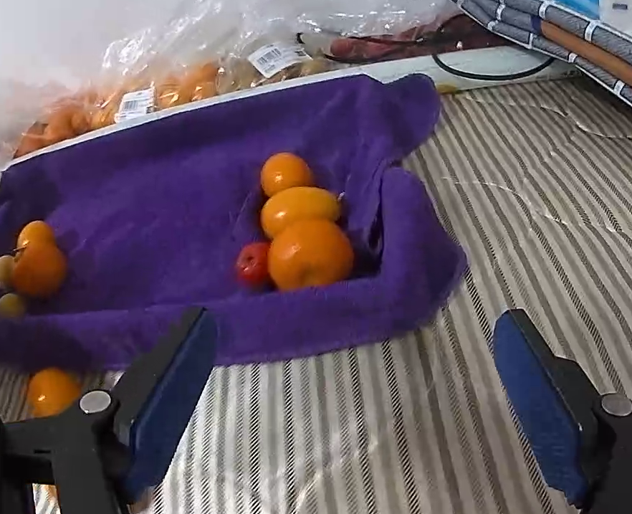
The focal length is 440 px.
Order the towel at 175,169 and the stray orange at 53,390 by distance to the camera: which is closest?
the stray orange
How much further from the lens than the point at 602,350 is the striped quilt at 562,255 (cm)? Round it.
4 cm
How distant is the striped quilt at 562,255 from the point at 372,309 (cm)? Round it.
11 cm
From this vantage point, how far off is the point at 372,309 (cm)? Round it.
19 cm
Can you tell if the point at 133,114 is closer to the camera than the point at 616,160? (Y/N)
N
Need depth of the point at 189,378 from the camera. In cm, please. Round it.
9 cm
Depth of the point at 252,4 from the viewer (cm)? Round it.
40 cm
